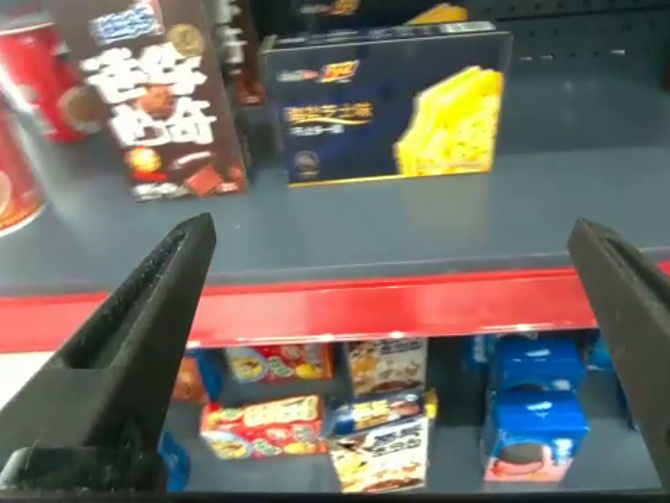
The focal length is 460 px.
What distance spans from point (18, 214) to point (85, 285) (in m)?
0.10

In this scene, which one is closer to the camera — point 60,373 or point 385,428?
point 60,373

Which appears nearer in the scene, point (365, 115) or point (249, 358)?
point (365, 115)

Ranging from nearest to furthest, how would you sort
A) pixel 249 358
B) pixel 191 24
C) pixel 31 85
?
pixel 191 24, pixel 31 85, pixel 249 358

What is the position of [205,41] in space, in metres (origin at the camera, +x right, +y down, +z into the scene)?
(-0.077, -0.125, 0.280)

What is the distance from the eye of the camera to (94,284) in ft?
0.98

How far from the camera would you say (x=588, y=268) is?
11.1cm

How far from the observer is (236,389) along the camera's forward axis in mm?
676

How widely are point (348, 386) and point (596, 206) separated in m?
0.44

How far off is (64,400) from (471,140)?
317 mm

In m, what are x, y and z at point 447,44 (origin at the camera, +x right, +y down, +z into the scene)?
(0.071, -0.132, 0.292)

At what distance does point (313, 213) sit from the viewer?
1.087 feet

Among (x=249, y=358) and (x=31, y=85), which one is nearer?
(x=31, y=85)

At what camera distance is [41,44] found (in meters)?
0.38

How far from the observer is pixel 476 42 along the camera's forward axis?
0.958 feet

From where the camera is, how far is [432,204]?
32.9 centimetres

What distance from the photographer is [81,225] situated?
344 millimetres

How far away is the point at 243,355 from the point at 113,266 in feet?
1.18

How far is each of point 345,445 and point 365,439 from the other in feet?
0.07

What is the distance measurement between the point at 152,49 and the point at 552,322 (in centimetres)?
29.4

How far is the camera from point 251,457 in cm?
59.7

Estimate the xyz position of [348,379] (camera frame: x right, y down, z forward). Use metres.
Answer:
(0.019, 0.184, 0.665)

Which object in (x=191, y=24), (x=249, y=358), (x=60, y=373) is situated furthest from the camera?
(x=249, y=358)
